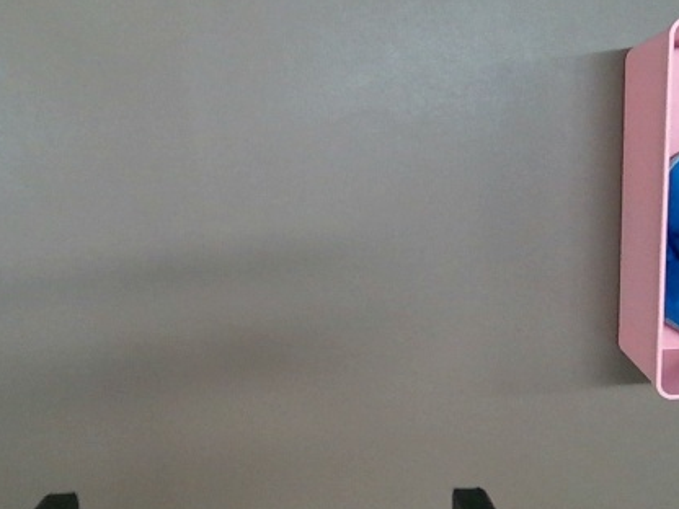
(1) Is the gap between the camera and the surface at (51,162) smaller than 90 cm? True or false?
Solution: True
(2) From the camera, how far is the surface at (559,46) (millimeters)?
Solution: 610 mm
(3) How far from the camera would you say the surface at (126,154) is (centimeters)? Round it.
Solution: 63 cm
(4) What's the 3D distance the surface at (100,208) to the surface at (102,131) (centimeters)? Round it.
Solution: 8 cm
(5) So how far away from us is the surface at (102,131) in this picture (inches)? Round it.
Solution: 25 in
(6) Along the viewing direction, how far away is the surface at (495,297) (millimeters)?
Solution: 654 mm
